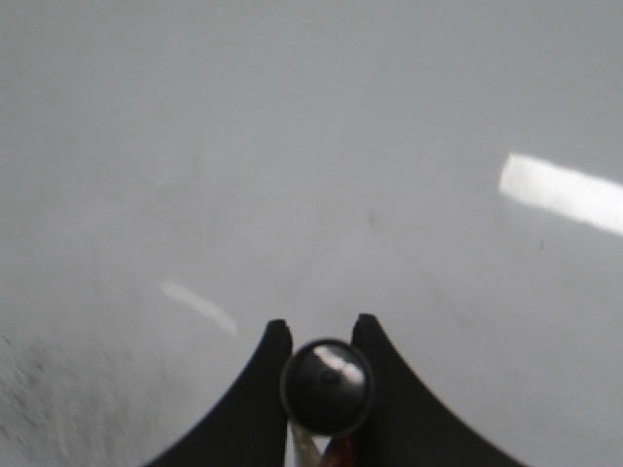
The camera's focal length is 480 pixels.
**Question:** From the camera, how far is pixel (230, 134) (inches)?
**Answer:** about 12.7 in

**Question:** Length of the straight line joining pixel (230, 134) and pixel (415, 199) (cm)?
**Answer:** about 13.5 cm

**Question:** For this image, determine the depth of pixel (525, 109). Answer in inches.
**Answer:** about 10.4 in

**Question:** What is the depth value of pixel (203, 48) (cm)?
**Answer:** about 35.2 cm

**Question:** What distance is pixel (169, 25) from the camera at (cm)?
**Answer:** about 36.9 cm

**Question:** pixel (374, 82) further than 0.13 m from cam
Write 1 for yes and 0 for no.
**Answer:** 1

